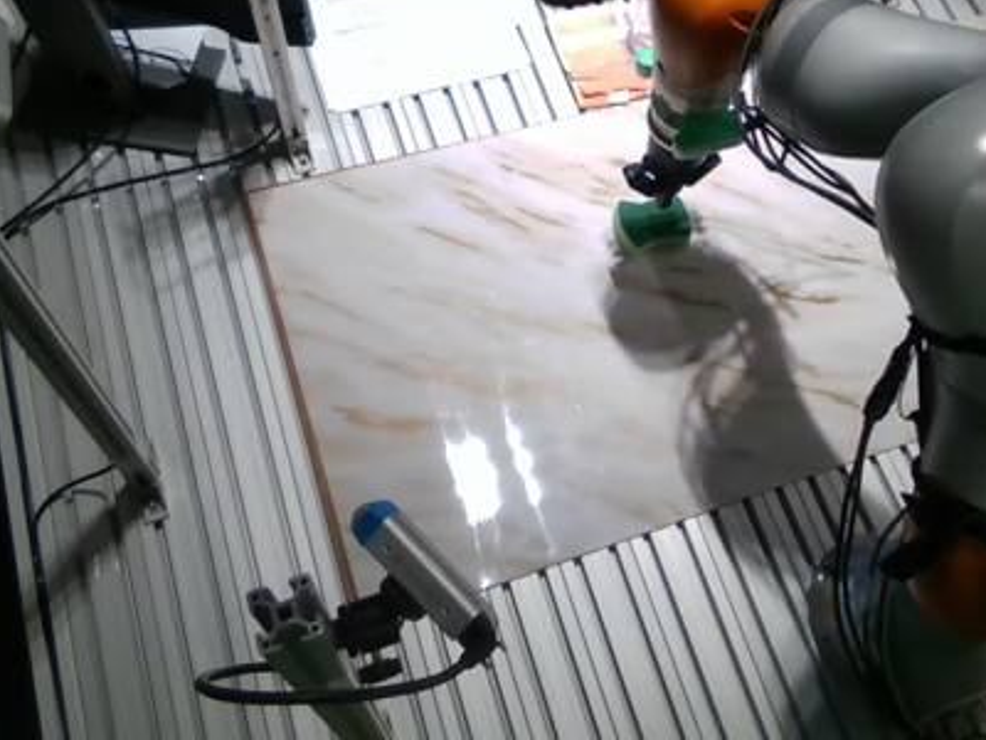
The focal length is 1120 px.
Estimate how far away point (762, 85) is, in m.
0.975
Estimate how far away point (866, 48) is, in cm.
90.1
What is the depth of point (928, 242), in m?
0.785
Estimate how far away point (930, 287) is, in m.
0.813
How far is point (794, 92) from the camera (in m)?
0.938
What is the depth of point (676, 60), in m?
1.120
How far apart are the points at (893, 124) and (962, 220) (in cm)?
16.9
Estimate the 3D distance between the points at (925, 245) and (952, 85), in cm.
16.3
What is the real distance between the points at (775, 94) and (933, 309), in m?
0.243
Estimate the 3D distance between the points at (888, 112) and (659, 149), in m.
0.431
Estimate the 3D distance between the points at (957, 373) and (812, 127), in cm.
23.5
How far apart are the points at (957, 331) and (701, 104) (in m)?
0.441
